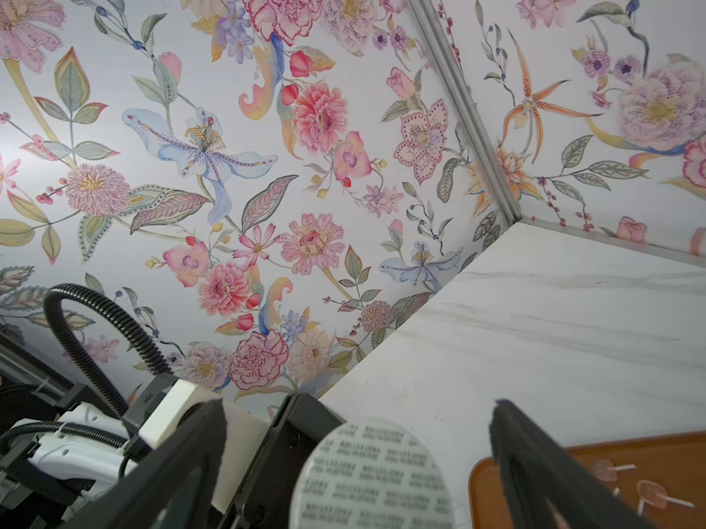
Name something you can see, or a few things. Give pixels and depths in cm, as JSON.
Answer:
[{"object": "jar", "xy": [369, 477], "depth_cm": 9.3}]

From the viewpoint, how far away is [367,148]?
2.218 feet

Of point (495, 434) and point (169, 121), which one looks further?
point (169, 121)

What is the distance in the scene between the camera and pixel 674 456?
32.2 cm

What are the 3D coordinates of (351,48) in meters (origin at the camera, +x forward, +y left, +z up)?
(0.609, 0.002, 0.425)

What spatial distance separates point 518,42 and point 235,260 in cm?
67.6

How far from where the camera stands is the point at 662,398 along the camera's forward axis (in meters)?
0.361

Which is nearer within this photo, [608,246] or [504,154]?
[608,246]

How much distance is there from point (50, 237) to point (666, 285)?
1.056 metres

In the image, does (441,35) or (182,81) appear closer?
(182,81)

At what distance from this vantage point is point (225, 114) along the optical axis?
22.92 inches

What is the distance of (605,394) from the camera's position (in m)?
0.400

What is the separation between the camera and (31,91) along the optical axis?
49.6 centimetres

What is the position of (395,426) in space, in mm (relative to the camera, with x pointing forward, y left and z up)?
(102, -15, -51)

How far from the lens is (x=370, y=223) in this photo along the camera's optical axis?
2.396 ft

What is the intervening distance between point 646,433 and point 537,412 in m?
0.116

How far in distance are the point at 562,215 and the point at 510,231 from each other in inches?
4.76

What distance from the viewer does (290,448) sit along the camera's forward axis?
18.9 centimetres
